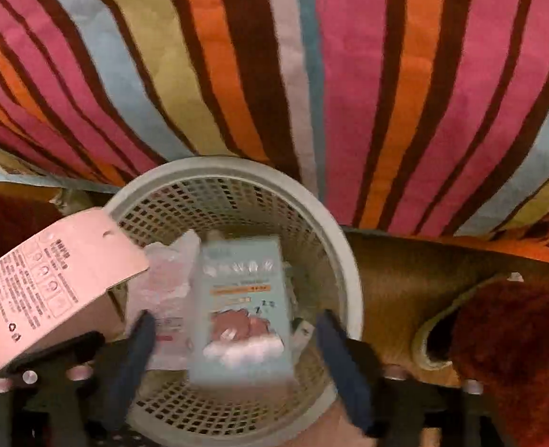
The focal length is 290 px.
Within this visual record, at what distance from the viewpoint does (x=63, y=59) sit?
130 mm

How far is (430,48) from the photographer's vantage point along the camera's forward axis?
0.336 ft

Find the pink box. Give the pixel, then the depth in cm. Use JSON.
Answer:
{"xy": [52, 290], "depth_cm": 10.4}

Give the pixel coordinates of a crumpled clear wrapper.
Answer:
(171, 281)

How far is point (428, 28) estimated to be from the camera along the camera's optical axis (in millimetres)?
94

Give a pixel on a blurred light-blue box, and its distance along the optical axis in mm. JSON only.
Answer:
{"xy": [242, 304], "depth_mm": 143}

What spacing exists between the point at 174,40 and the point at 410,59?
0.116 meters

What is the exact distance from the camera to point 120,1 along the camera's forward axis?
99 mm

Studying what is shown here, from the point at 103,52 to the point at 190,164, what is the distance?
0.119 meters

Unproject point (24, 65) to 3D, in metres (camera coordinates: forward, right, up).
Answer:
(0.128, -0.173, 0.120)

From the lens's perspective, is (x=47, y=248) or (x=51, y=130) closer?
(x=47, y=248)

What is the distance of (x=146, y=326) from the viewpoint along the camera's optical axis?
0.096 meters

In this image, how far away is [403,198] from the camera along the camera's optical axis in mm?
231

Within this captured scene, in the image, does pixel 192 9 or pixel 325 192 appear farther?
pixel 325 192

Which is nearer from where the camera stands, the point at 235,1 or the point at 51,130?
the point at 235,1

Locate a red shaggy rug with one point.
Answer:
[542, 357]

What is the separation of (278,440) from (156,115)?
0.257 meters

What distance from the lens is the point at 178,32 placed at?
119 mm

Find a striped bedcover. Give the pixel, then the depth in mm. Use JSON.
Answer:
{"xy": [233, 47], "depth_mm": 126}

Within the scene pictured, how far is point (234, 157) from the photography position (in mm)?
224

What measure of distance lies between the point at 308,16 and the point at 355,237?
0.370m

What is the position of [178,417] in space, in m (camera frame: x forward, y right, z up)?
(0.219, -0.085, -0.180)
